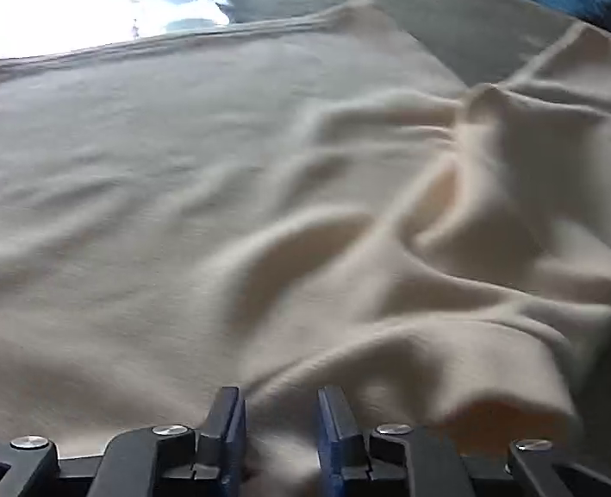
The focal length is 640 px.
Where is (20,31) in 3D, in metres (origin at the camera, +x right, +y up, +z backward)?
(-0.213, 0.163, -0.426)

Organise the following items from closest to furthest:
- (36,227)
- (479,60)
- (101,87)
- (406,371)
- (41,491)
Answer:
(41,491) → (406,371) → (36,227) → (101,87) → (479,60)

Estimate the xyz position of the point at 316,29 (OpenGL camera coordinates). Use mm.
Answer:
(8, 146, -410)

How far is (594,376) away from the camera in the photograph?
0.192 meters

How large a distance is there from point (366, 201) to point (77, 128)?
0.151m

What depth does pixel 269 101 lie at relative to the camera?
32.4cm

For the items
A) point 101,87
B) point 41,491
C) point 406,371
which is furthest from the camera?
point 101,87

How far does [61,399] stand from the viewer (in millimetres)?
175

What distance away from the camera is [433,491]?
3.30 inches

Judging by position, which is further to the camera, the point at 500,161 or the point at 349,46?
the point at 349,46

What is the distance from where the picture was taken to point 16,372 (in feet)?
0.591

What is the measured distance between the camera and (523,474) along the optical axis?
0.287 feet

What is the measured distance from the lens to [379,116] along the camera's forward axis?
303 mm

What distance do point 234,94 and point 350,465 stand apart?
25.8cm

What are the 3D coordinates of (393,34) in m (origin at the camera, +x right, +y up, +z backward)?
(0.057, 0.137, -0.393)

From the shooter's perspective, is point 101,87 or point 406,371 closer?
point 406,371

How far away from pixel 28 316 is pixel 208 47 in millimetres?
240

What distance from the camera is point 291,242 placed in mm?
226

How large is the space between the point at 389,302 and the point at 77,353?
97 millimetres

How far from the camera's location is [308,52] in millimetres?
380

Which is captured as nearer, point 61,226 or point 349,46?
point 61,226

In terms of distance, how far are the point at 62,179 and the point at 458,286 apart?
174mm

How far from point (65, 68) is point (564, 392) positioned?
33.3 cm
